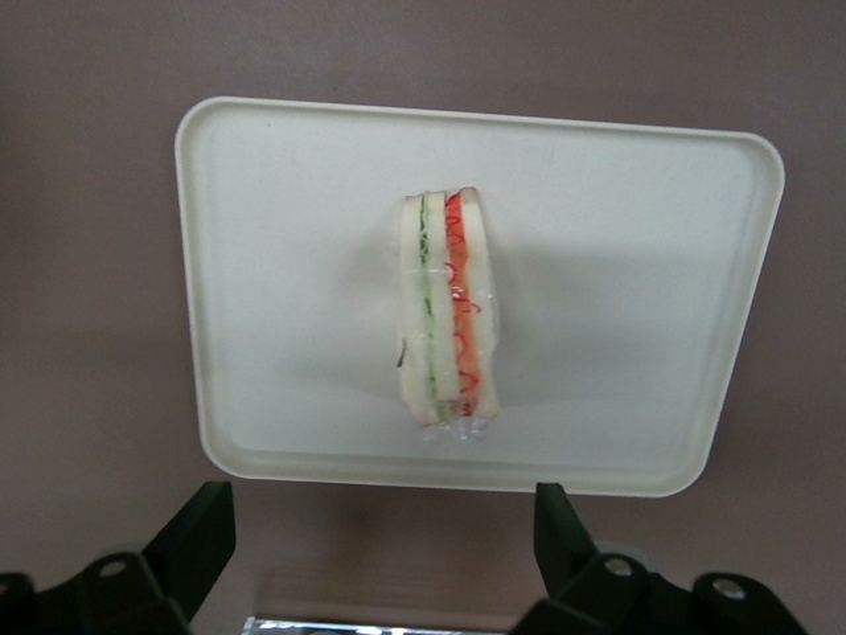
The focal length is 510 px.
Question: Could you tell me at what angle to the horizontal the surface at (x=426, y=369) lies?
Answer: about 12 deg

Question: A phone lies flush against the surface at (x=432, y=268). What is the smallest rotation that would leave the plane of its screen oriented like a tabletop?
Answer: about 31 deg

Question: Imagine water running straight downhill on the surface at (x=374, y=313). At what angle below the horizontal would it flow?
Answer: about 0 deg

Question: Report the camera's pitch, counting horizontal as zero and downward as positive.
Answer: about 71 deg

